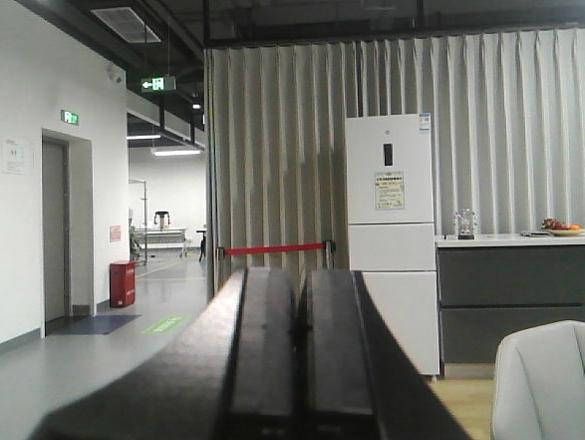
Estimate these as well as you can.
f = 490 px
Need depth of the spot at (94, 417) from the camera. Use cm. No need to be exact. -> Approximately 7 centimeters.
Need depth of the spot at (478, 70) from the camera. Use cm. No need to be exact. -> Approximately 384 centimeters.
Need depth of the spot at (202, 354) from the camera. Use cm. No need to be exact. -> Approximately 8 centimeters.
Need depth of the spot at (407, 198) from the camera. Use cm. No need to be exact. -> Approximately 330 centimeters.
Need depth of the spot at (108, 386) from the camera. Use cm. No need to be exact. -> Approximately 7 centimeters.
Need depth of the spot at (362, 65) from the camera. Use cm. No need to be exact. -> Approximately 399 centimeters.
